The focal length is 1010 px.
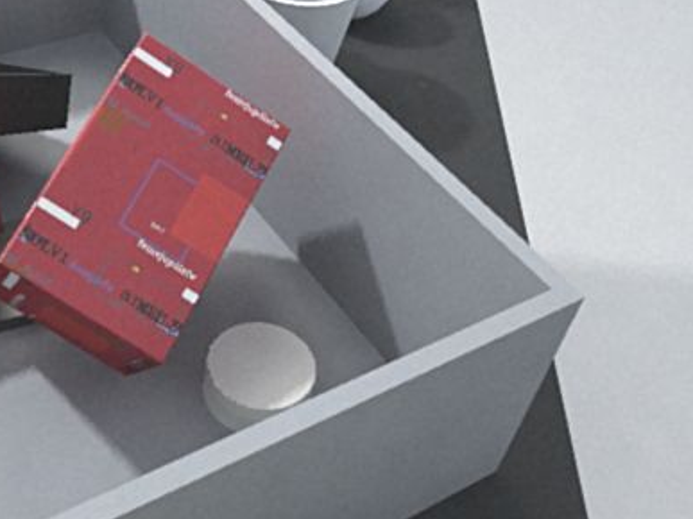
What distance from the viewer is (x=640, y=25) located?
2590 mm

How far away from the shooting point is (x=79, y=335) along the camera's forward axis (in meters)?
0.444

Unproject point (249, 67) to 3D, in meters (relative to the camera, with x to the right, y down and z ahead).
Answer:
(-0.050, -0.101, 0.526)

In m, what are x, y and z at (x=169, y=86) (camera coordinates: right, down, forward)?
(-0.079, -0.078, 0.446)

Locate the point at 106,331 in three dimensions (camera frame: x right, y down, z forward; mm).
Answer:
(-100, 31, 416)

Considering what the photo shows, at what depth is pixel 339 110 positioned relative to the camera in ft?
1.554

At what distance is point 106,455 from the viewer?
445 mm

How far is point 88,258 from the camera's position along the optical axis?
415mm

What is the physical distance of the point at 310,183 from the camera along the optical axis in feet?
1.691

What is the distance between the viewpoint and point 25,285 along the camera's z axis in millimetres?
409

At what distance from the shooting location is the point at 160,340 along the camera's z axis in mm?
422

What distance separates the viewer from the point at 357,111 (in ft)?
1.518
